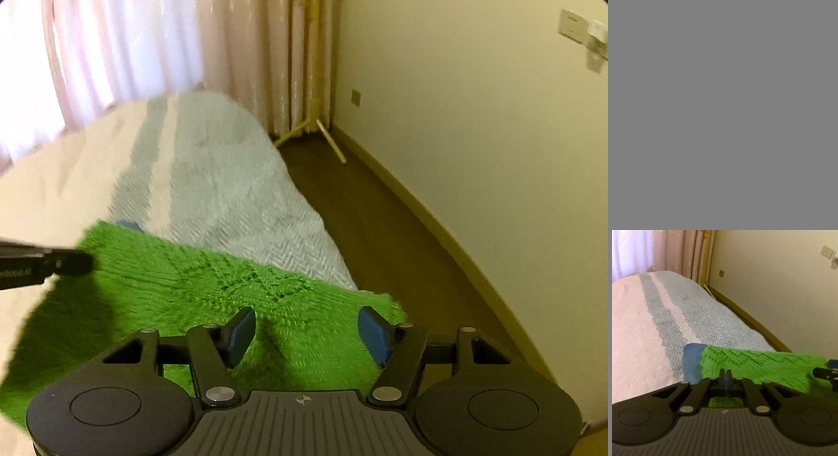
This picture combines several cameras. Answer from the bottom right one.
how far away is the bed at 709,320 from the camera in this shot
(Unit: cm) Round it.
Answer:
approx. 43 centimetres
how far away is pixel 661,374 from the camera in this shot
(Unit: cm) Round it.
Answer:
approx. 27 centimetres
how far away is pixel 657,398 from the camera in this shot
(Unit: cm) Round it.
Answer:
approx. 7 centimetres
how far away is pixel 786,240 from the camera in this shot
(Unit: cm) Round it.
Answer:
approx. 73 centimetres
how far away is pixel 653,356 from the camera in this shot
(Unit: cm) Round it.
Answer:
approx. 29 centimetres
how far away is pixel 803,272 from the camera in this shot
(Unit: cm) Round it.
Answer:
approx. 79 centimetres
